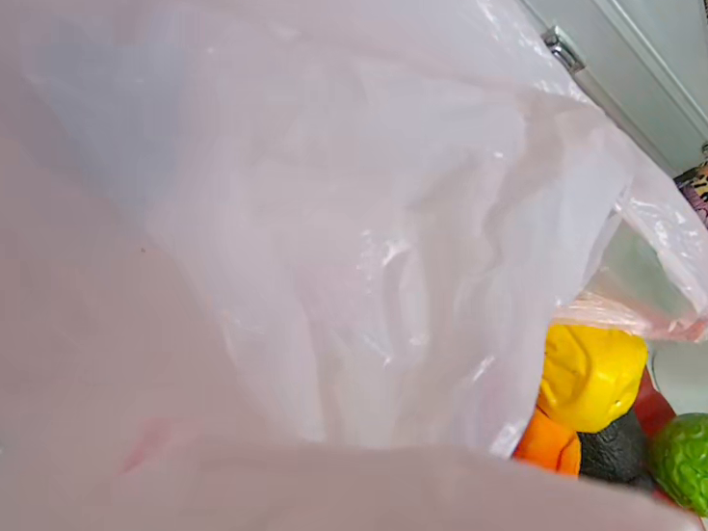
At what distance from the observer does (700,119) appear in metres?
0.360

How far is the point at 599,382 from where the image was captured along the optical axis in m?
0.350

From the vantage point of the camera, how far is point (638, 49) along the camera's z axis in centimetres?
33.5

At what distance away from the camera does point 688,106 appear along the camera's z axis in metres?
0.355
